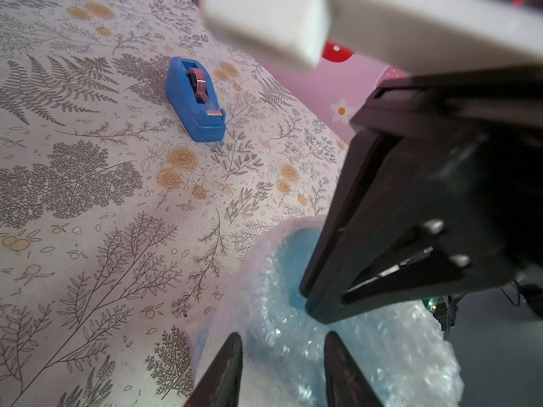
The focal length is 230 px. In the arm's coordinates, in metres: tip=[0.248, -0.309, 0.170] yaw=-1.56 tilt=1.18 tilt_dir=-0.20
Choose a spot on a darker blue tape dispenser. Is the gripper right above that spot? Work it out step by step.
Darker blue tape dispenser: pixel (193, 102)
Spot straight below the gripper: (284, 338)
Error right in the image ~ -0.088 m
Error up in the image ~ 0.276 m
Image right, in the arm's axes = (cos(yaw), sin(yaw)) = (cos(-1.56), sin(-1.56)) = (0.011, -1.000)
Image up, in the arm's axes = (-sin(yaw), cos(yaw)) = (1.000, 0.011)
Move = error right * image right + error up * image up = -0.088 * (0.011, -1.000) + 0.276 * (1.000, 0.011) = (0.275, 0.091) m
Target = tip + move = (0.248, -0.309) + (0.275, 0.091) = (0.523, -0.218) m
Length of the move = sqrt(0.275**2 + 0.091**2) = 0.290 m
Lined up (within 0.02 m)? 0.290 >= 0.02, so no
